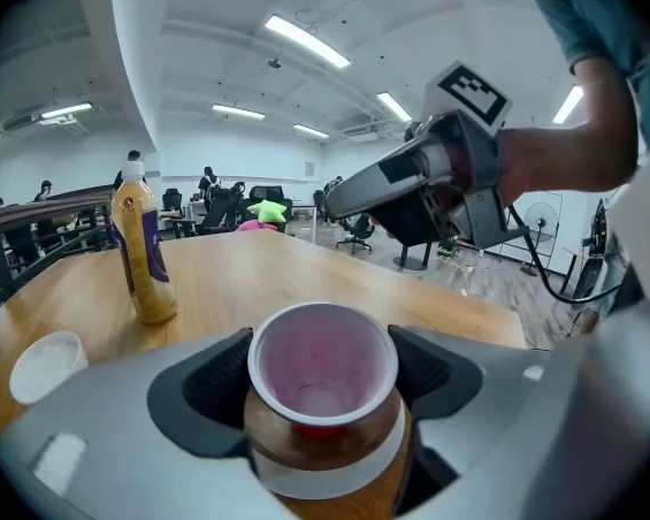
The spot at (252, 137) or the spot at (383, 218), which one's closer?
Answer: the spot at (383, 218)
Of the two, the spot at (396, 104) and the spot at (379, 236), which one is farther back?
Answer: the spot at (379, 236)
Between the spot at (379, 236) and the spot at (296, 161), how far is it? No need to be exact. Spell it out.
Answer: four hundred twelve centimetres
